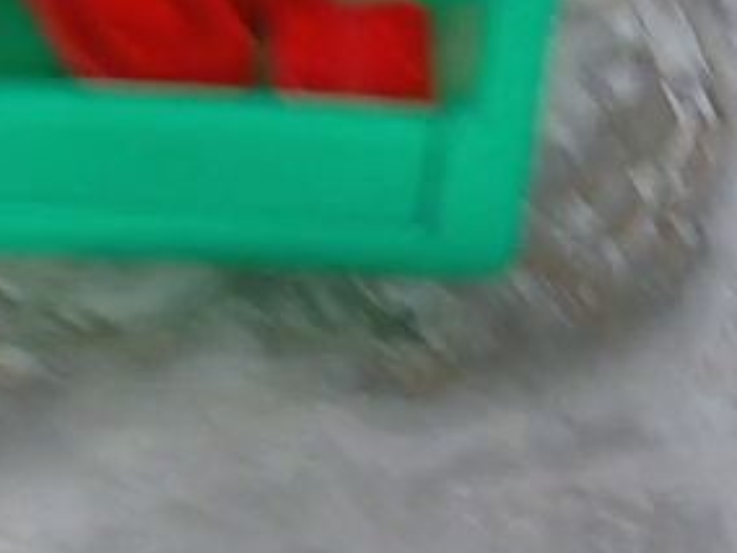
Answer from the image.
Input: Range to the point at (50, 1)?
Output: 0.195 m.
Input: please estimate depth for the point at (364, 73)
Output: 0.193 m.
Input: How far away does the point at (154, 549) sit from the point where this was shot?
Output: 0.179 m.
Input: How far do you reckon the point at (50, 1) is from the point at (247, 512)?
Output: 0.105 m.
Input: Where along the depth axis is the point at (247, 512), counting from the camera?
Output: 0.183 m.
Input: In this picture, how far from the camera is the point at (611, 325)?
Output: 0.202 m.
